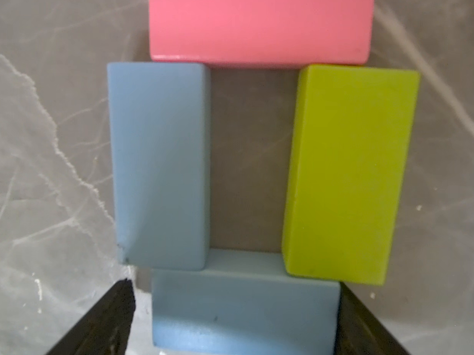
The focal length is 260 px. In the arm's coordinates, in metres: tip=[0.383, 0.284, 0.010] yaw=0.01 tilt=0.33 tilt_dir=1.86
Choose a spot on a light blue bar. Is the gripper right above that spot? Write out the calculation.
Light blue bar: at (245, 313)
Going straight down, the gripper lands at: (224, 295)
Gap right in the picture ≈ 0.008 m
Gap up in the picture ≈ 0.001 m
Picture right, in the arm's axes = (cos(yaw), sin(yaw)) = (cos(0.01), sin(0.01)) = (1.000, 0.010)
Picture up, in the arm's axes = (-sin(yaw), cos(yaw)) = (-0.010, 1.000)
Move = gap right × picture right + gap up × picture up = 0.008 × (1.000, 0.010) + 0.001 × (-0.010, 1.000) = (0.008, 0.001) m
Goal = tip + move = (0.383, 0.284) + (0.008, 0.001) = (0.391, 0.285) m
Length of the move = √(0.008² + 0.001²) = 0.008 m
Lined up (within 0.02 m)? 0.008 < 0.02, so yes
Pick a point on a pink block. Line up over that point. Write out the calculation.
Pink block: at (261, 1)
Going straight down, the gripper lands at: (224, 295)
Gap right in the picture ≈ 0.010 m
Gap up in the picture ≈ 0.090 m
Picture right, in the arm's axes = (cos(yaw), sin(yaw)) = (cos(0.01), sin(0.01)) = (1.000, 0.010)
Picture up, in the arm's axes = (-sin(yaw), cos(yaw)) = (-0.010, 1.000)
Move = gap right × picture right + gap up × picture up = 0.010 × (1.000, 0.010) + 0.090 × (-0.010, 1.000) = (0.009, 0.090) m
Goal = tip + move = (0.383, 0.284) + (0.009, 0.090) = (0.392, 0.374) m
Length of the move = √(0.009² + 0.090²) = 0.090 m
Lined up before the move (within 0.02 m)? 0.090 ≥ 0.02, so no
